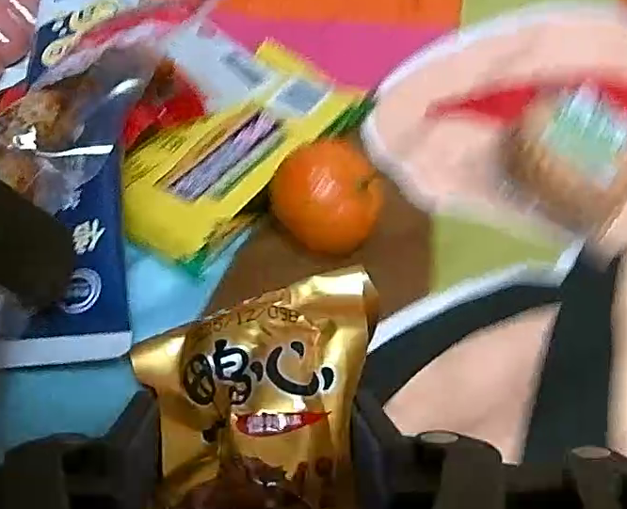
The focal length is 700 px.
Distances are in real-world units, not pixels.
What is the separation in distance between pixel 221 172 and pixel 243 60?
2.50 inches

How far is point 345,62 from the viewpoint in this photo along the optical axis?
287 millimetres

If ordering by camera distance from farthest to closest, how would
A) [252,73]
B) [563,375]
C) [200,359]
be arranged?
[252,73] → [563,375] → [200,359]

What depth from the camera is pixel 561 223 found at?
0.808 feet

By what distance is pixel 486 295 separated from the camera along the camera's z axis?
8.41 inches

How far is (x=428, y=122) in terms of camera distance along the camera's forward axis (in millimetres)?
278

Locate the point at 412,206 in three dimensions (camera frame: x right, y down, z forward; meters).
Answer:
(0.036, -0.017, 0.251)

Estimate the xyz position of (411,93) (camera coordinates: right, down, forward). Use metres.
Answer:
(0.041, -0.066, 0.283)

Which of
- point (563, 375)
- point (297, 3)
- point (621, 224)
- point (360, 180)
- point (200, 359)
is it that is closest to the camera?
point (200, 359)

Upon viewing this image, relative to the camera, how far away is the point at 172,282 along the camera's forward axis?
214 mm

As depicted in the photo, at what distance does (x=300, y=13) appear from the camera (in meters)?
0.29

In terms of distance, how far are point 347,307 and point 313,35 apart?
0.558 feet

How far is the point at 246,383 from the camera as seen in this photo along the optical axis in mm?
143

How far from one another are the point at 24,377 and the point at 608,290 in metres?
0.18

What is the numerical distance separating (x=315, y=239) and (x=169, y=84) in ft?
0.27

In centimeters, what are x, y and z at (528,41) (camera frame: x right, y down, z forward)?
(9.6, -9.3, 28.9)

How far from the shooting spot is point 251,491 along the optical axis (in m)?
0.13

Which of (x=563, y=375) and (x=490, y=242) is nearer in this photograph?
(x=563, y=375)

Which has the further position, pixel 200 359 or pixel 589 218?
pixel 589 218

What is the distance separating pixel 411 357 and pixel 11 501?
14.1cm

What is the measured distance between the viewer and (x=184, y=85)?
25.6cm

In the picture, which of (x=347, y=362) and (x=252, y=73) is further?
(x=252, y=73)

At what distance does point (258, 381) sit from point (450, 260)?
10.4 cm
